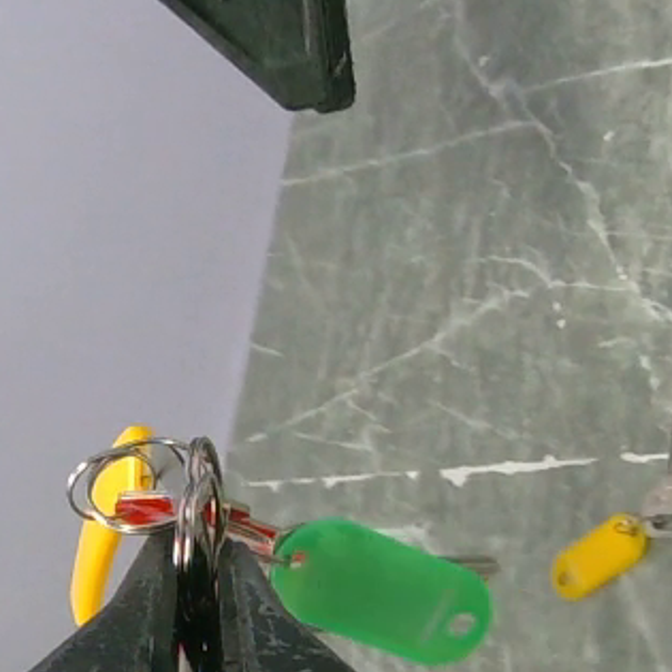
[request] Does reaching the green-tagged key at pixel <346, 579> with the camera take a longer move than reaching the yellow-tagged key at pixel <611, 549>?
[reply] No
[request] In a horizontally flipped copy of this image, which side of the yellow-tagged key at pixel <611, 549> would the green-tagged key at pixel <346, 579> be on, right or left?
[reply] Right
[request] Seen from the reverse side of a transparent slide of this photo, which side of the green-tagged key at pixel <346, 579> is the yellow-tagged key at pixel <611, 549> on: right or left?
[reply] Left
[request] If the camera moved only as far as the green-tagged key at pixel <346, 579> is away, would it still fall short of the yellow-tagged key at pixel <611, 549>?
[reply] Yes
